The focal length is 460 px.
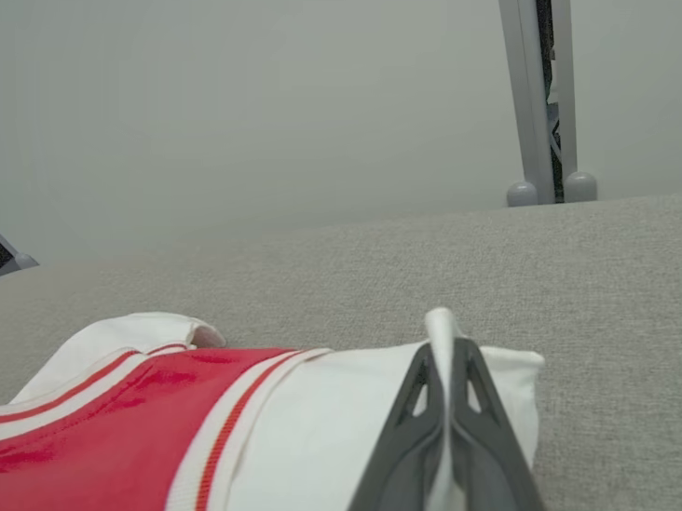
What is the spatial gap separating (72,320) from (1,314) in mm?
107

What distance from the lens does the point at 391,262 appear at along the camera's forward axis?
291mm

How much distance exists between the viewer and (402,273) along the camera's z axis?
277 millimetres

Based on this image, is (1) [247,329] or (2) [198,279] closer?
(1) [247,329]

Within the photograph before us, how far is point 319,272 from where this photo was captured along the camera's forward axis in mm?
309

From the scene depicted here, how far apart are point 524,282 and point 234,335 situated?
0.542ft

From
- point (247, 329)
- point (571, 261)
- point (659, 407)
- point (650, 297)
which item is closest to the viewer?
point (659, 407)

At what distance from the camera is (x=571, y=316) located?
20.2cm

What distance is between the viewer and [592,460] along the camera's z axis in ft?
0.477

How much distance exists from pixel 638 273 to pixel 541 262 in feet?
0.169

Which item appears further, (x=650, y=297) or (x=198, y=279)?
(x=198, y=279)

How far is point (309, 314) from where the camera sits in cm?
27.1

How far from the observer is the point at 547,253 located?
0.819 ft

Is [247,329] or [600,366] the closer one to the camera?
[600,366]

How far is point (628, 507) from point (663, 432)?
0.032m

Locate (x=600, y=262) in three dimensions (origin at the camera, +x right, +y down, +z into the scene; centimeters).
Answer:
(14.0, 0.3, 23.0)

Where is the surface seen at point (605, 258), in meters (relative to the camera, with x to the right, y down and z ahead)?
(0.143, 0.001, 0.231)

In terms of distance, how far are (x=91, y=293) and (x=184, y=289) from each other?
9.6cm

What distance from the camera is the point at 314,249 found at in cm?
34.2

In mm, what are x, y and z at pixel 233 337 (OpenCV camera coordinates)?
(-60, 47, 276)

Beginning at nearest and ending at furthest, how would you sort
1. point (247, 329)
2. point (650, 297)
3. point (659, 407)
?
1. point (659, 407)
2. point (650, 297)
3. point (247, 329)

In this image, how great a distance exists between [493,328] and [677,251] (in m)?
0.113

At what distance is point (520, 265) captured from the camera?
9.76 inches
